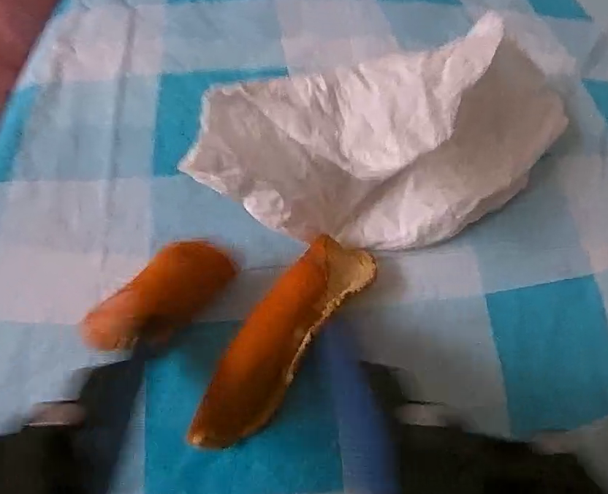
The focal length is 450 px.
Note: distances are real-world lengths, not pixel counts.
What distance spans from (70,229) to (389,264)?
11.0 cm

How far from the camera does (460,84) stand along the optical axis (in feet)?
0.370

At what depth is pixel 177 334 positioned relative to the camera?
0.431ft

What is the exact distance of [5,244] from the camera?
135mm

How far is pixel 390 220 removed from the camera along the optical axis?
0.501 feet

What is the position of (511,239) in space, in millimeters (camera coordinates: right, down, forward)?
(79, -2, 159)

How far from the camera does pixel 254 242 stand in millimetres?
148

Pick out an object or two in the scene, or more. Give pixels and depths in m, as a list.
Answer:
- blue-and-white checked cloth (567,347): 0.141 m
- crumpled white tissue (392,142): 0.108 m

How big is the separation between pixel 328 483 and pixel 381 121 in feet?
0.328

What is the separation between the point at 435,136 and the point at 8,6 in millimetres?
235

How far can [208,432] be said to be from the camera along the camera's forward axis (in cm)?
10.7

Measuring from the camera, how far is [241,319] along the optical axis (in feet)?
0.447

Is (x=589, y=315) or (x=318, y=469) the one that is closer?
(x=318, y=469)

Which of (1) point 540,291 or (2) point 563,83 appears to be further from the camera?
(2) point 563,83

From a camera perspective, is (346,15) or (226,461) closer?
(226,461)

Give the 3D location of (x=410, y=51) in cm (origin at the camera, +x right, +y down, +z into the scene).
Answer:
(5.4, -9.3, 20.1)

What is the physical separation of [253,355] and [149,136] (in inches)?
3.83

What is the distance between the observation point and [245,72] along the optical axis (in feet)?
0.601
